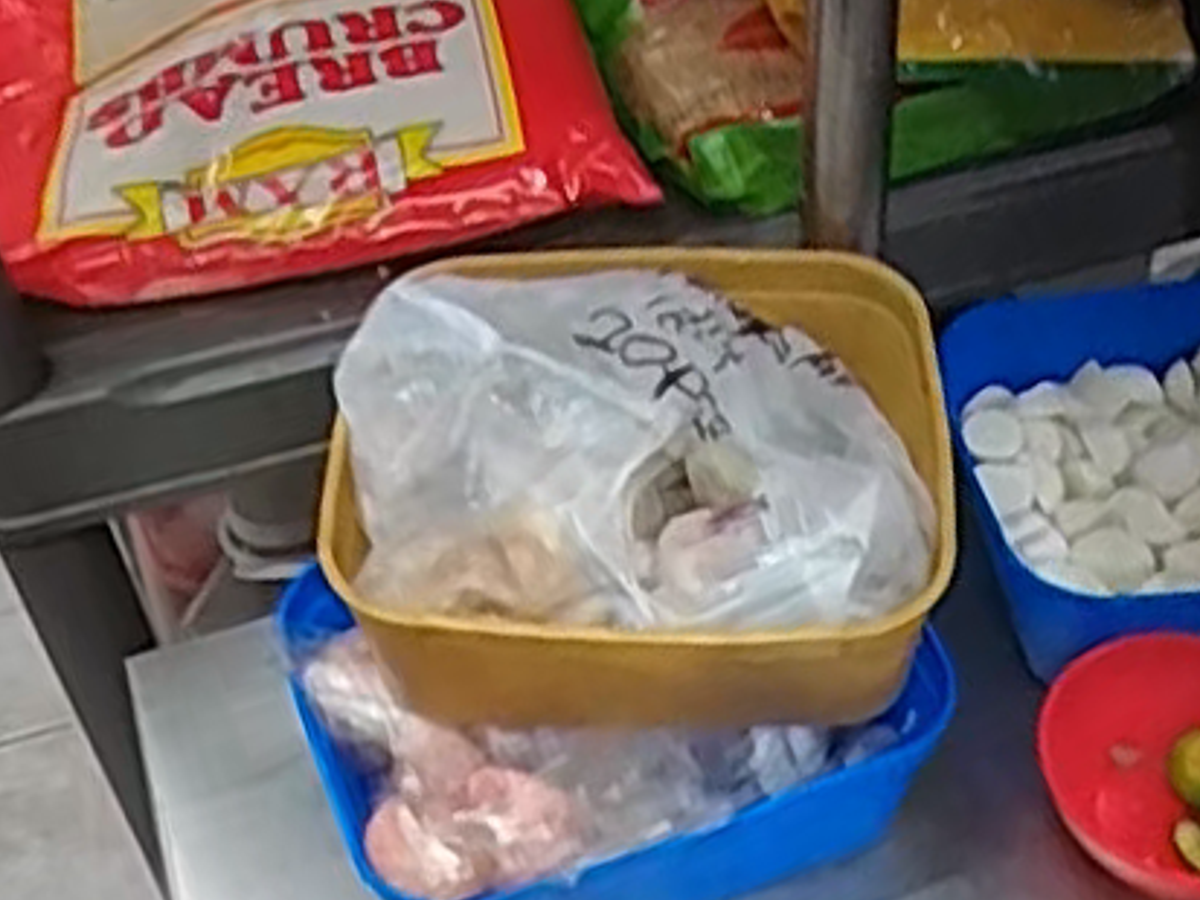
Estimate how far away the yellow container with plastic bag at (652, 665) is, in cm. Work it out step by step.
Endpoints: (317, 502), (959, 502)
True size ≈ 21.4 cm
Apparent size = 959 − 317 = 642 px
Focal length ≈ 1690 px
Distance = focal length × true size / apparent size = 1690 × 21.4 / 642 = 56.3 cm
